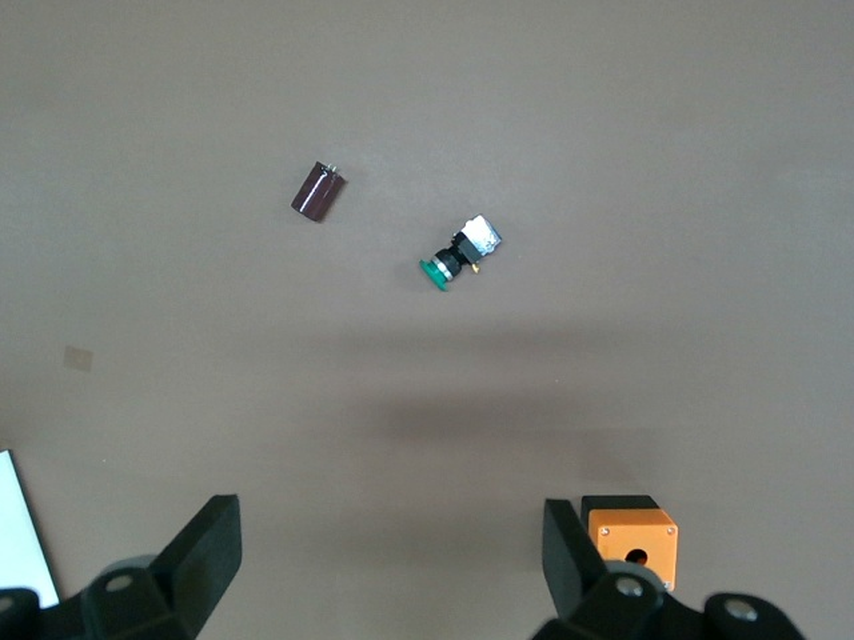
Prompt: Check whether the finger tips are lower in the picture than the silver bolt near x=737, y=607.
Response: No.

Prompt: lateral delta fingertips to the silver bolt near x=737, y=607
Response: Right by 6.8 cm.

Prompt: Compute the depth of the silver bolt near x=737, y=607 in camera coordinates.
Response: 9.6 cm.

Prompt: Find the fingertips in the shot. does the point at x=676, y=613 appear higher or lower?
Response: Lower.

